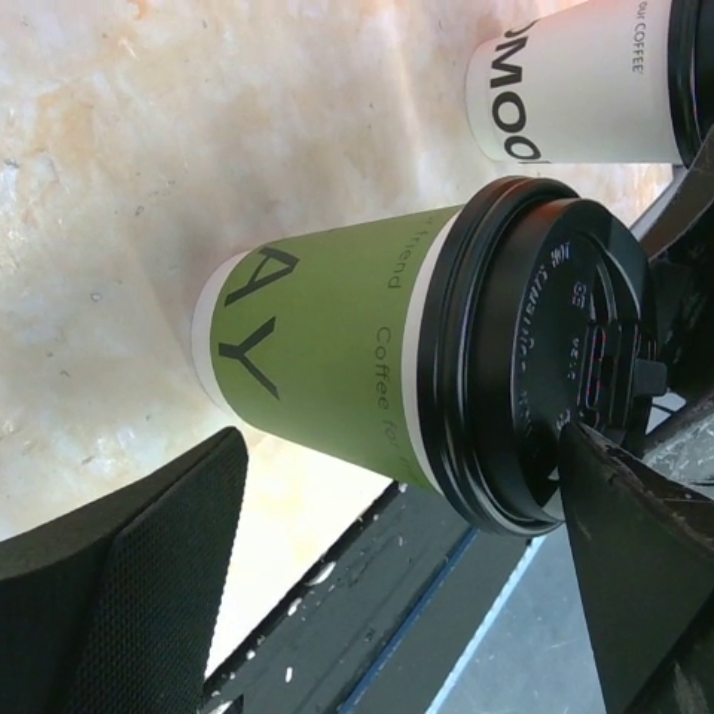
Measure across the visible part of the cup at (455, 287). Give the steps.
Physical size ≈ 7.4 cm
Edges: (374, 470), (504, 179)
Size in the image = √((504 − 374)² + (470 − 179)²) = 319 px
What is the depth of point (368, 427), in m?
0.149
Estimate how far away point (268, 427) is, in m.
0.189
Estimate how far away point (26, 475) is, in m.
0.169
